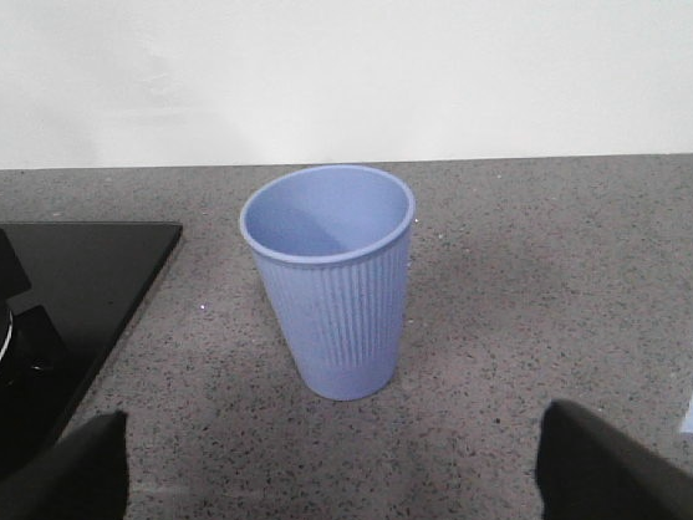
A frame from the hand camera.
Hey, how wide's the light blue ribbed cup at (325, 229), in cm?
6.9 cm
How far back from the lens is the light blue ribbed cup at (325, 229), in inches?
The camera is 12.8 in from the light blue ribbed cup at (325, 229).
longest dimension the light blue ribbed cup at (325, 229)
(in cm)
11.8 cm end to end.
